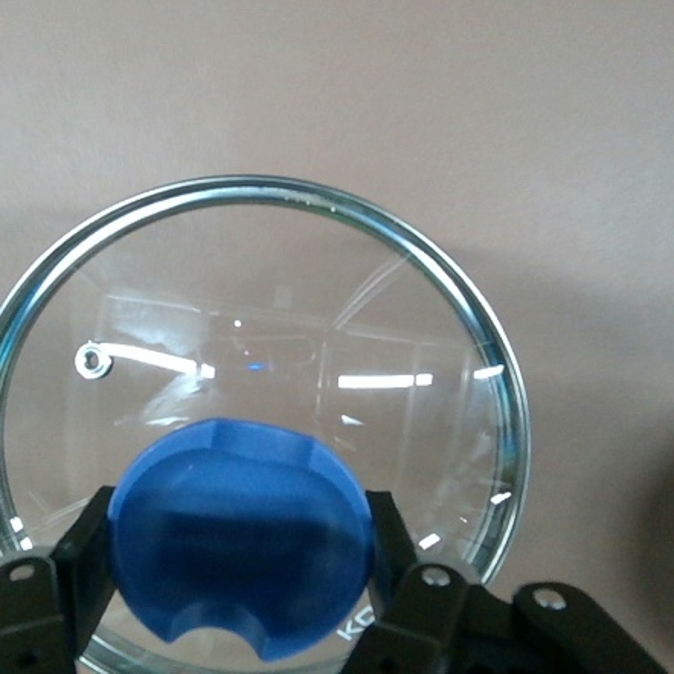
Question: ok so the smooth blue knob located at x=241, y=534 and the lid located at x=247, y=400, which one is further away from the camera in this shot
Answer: The lid, by depth.

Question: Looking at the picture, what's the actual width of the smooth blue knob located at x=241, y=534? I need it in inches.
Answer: Maybe 2.4 in.

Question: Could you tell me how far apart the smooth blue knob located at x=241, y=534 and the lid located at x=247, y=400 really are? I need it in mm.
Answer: Somewhere around 183 mm.

